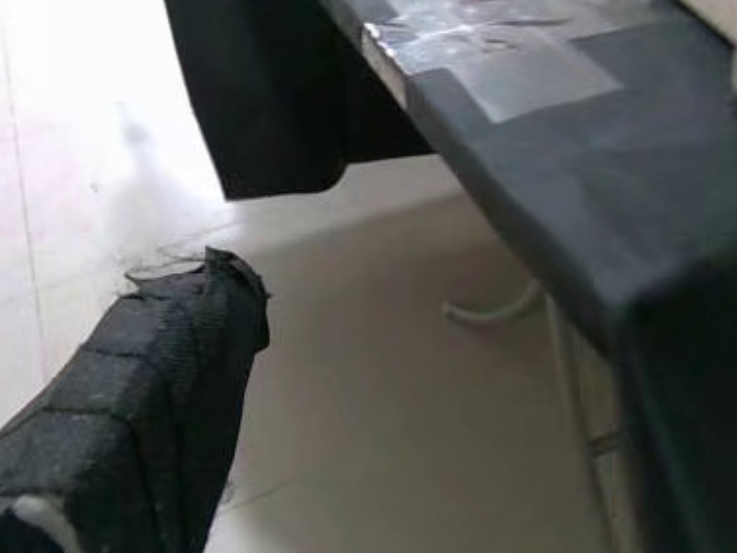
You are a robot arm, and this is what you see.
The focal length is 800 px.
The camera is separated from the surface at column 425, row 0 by 13.6 in.
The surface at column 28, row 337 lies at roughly 48.4 in from the camera.
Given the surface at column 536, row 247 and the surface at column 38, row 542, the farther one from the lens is the surface at column 536, row 247.
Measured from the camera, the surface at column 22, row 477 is 2.6 in away.
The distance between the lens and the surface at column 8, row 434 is 2.9 in.
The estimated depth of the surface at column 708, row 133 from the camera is 9.6 in.
